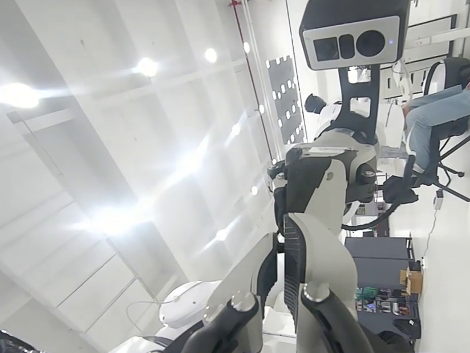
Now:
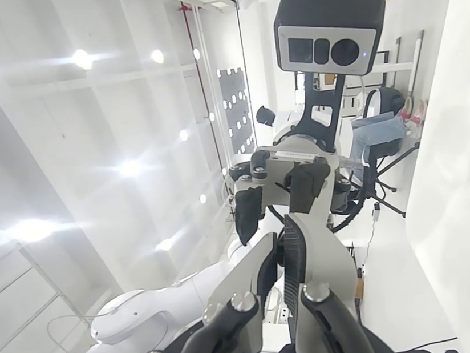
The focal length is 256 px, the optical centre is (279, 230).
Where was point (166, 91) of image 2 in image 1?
[219, 89]
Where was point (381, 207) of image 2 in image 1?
[445, 194]
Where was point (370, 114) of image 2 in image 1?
[432, 90]
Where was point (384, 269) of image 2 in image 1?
[447, 262]
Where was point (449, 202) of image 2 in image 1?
out of view
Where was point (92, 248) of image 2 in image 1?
[160, 238]
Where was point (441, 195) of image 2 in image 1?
out of view
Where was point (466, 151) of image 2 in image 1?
out of view
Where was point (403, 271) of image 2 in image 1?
out of view
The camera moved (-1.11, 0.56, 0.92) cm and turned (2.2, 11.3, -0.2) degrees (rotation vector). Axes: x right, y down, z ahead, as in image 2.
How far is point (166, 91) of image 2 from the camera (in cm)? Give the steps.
In image 1: (219, 89)
Lens distortion: small
Without the rotation = (219, 89) rotated by (-2.2, -11.3, 0.2) degrees = (165, 92)
Disparity in x = 165 - 166 = -1 px, too small to triangulate
Estimated depth ≈ 452.0 cm
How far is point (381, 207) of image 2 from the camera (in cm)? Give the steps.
In image 1: (445, 194)
Lens distortion: small
Without the rotation = (445, 194) rotated by (-2.2, -11.3, 0.2) degrees = (380, 207)
Disparity in x = 380 - 381 = -1 px, too small to triangulate
Estimated depth ≈ 363.4 cm
